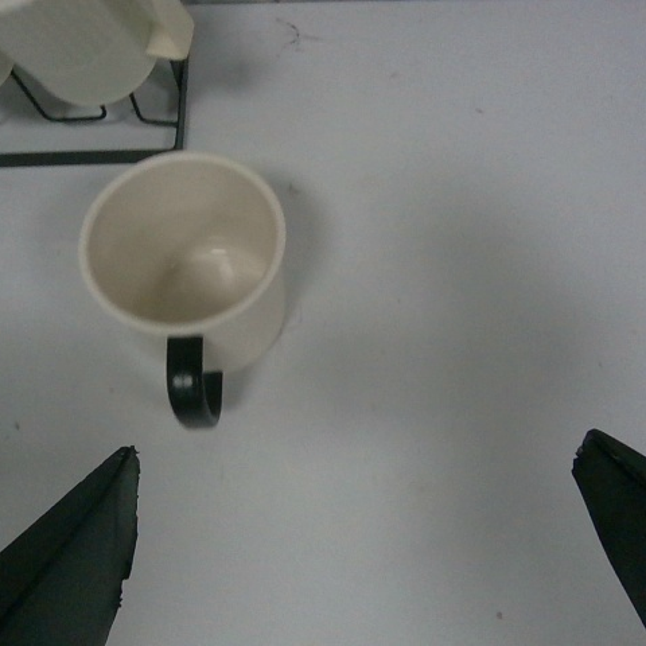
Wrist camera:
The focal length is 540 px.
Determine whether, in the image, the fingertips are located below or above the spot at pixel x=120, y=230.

below

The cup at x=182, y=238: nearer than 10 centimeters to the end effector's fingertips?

nope

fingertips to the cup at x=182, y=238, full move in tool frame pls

left by 7.6 centimeters / down by 4.6 centimeters / forward by 23.4 centimeters

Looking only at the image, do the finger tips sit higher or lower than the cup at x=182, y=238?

lower

